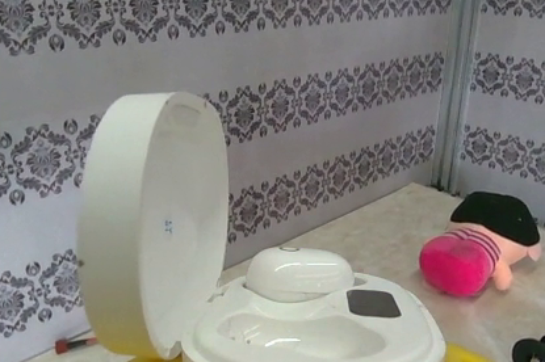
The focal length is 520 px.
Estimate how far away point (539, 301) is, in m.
0.637
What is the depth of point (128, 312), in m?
0.063
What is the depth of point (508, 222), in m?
0.669
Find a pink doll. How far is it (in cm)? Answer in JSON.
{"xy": [493, 230], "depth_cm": 66.5}
